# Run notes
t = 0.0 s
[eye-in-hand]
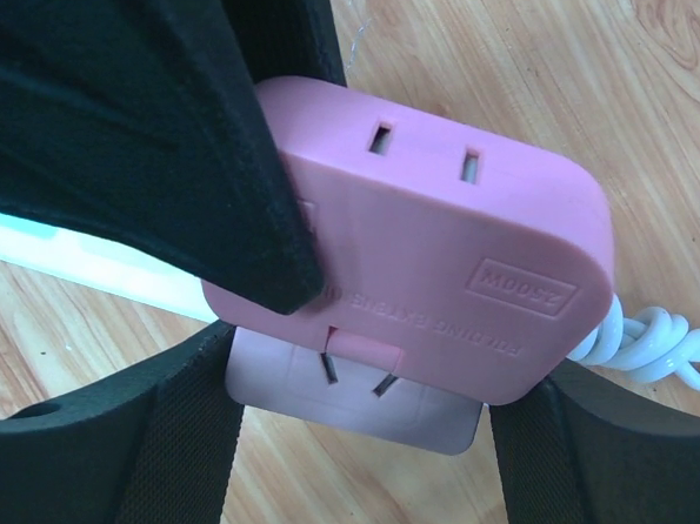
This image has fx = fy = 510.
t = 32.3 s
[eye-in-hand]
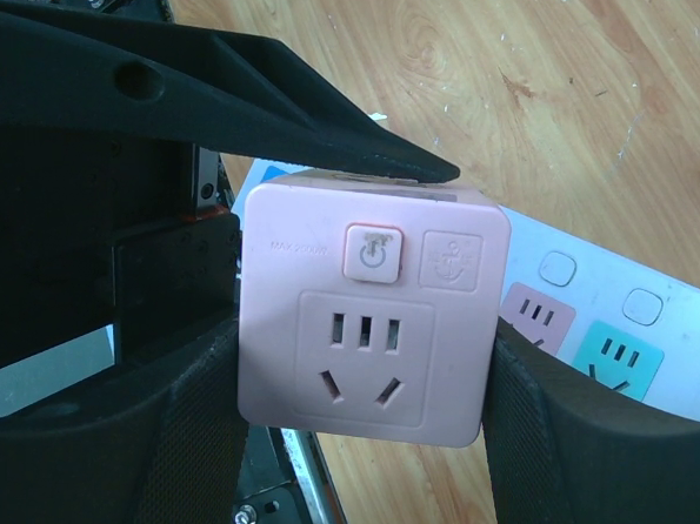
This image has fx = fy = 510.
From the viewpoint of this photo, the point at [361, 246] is 109 mm away.
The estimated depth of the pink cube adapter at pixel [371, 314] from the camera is 113 mm.
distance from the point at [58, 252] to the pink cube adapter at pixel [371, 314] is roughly 85 mm
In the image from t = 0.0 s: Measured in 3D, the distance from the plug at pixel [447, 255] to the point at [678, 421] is 38 mm.
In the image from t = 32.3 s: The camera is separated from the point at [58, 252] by 136 mm.
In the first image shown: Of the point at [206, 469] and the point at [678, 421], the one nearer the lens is the point at [678, 421].
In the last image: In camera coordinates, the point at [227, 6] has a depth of 395 mm.
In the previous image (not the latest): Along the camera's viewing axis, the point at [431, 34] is 199 mm out.
